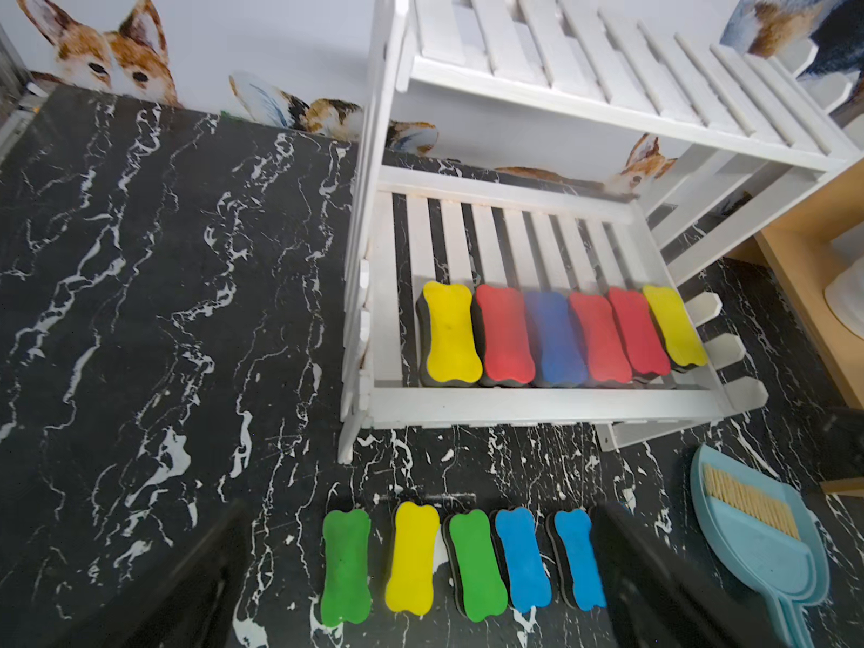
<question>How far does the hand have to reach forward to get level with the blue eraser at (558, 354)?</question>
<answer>15.2 centimeters</answer>
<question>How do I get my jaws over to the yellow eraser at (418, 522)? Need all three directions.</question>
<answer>0.4 centimeters left, 19.6 centimeters down, 13.7 centimeters forward</answer>
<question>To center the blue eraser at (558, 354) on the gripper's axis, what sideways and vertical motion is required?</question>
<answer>9.4 centimeters right, 4.8 centimeters down</answer>
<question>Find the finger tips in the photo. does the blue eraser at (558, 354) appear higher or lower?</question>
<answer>higher</answer>
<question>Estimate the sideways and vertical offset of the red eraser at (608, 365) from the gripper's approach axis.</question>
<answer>13.4 centimeters right, 5.9 centimeters down</answer>
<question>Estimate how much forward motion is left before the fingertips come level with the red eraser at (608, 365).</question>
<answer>15.5 centimeters</answer>
